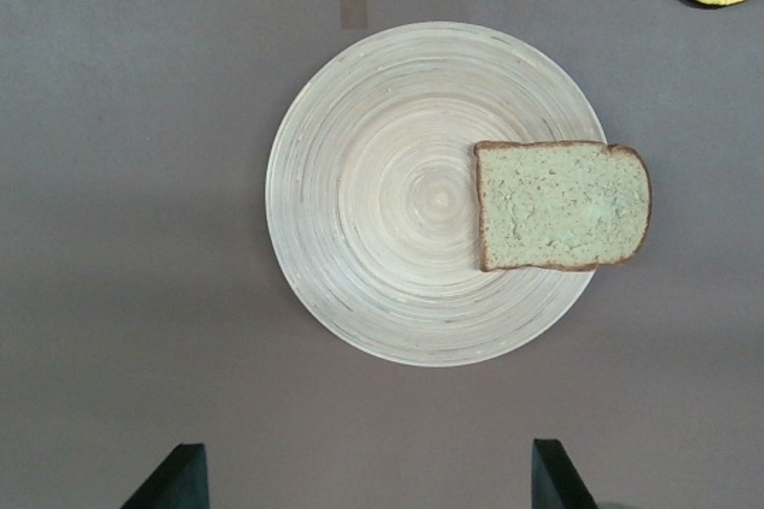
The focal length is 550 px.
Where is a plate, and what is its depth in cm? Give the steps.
Location: (372, 199)
Endpoints: (416, 363), (448, 23)
Size in the image = sqrt((448 - 416)^2 + (363 - 23)^2) = 342 px
True size: about 30.4 cm
Depth = focal length * true size / size in the image = 550 * 30.4 / 342 = 48.9 cm
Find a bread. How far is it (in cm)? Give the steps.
Location: (564, 206)
Endpoints: (479, 207), (649, 204)
Size in the image = sqrt((649 - 479)^2 + (207 - 204)^2) = 170 px
True size: about 13.9 cm
Depth = focal length * true size / size in the image = 550 * 13.9 / 170 = 45.0 cm
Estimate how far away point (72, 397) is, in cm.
56.0
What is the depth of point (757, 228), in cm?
51.5
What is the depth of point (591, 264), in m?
0.473
